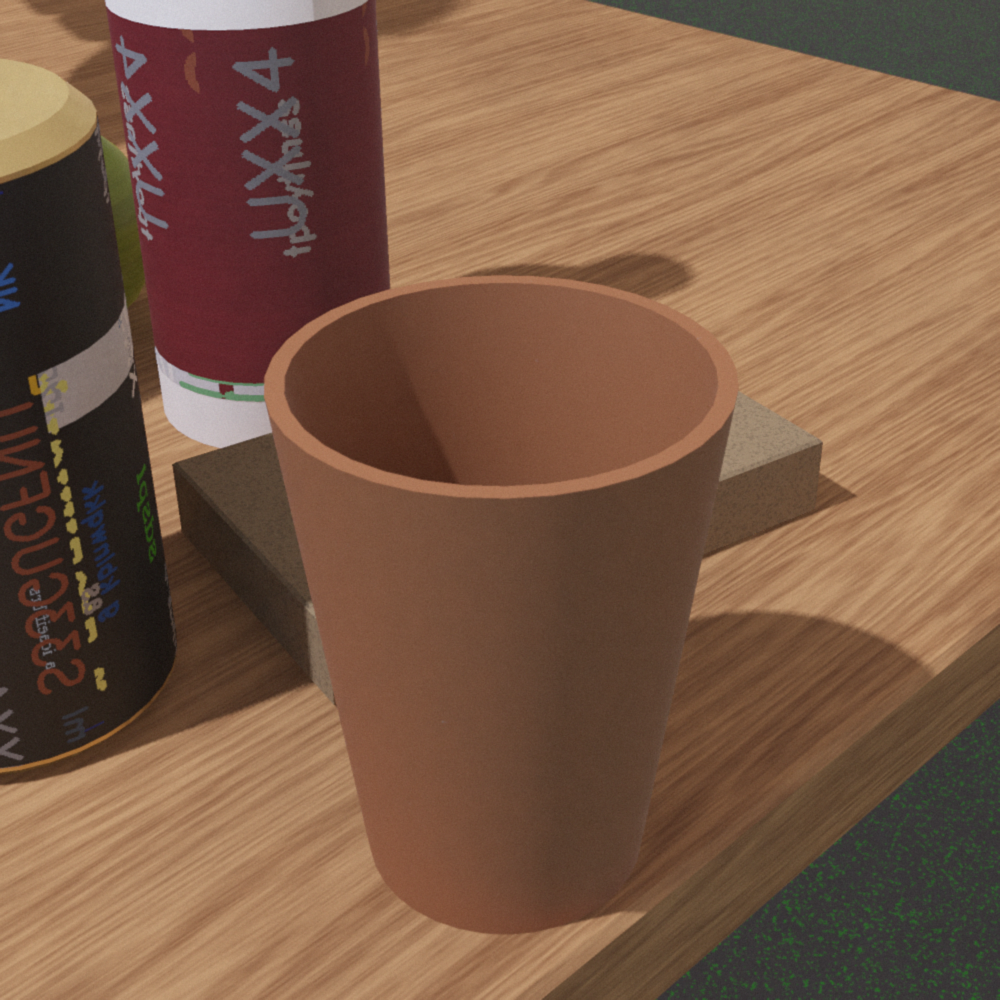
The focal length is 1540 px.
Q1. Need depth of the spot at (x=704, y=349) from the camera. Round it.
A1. About 0.24 metres.

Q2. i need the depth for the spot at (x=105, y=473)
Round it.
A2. About 0.28 metres.

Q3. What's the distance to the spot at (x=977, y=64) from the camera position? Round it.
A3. About 3.77 metres.

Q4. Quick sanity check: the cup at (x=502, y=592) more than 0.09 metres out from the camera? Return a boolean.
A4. True

